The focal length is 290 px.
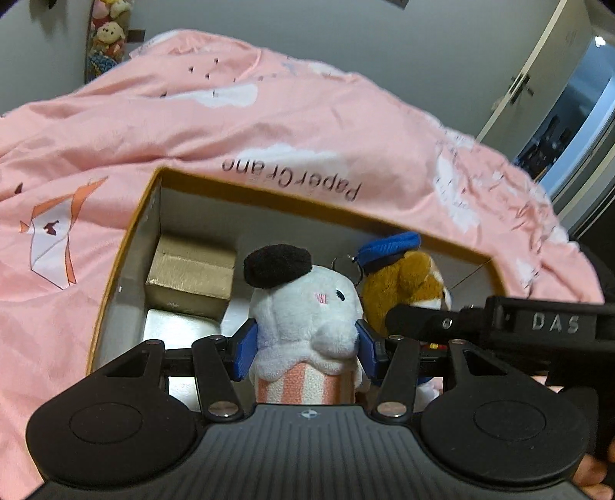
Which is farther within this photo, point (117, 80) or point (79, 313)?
point (117, 80)

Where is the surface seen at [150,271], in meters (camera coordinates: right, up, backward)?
(-0.105, -0.010, -0.170)

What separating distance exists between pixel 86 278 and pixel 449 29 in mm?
2002

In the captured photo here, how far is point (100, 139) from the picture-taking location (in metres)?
0.230

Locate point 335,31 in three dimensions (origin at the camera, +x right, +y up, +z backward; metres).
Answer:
(0.156, 1.308, -1.287)

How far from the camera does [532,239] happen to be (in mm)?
566

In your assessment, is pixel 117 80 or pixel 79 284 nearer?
pixel 79 284

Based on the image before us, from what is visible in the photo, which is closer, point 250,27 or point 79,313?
point 79,313

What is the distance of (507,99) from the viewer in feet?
4.352

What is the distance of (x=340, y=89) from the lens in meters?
0.425

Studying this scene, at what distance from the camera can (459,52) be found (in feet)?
4.133

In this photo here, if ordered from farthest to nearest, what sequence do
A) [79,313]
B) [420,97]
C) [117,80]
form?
1. [420,97]
2. [117,80]
3. [79,313]

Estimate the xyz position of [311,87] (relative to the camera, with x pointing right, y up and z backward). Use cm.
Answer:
(0.5, 28.3, -42.2)

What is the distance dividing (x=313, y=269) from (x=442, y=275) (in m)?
0.175

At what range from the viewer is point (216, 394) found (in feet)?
0.215

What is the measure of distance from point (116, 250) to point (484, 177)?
91.2cm

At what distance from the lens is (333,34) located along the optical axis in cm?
130.1

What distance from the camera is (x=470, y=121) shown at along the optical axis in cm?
157.3

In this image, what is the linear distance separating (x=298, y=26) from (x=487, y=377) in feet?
5.935

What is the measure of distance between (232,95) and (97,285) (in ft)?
1.118

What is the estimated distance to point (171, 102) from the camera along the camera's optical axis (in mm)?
310

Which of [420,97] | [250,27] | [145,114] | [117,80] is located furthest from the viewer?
[420,97]

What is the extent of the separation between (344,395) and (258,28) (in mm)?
1802
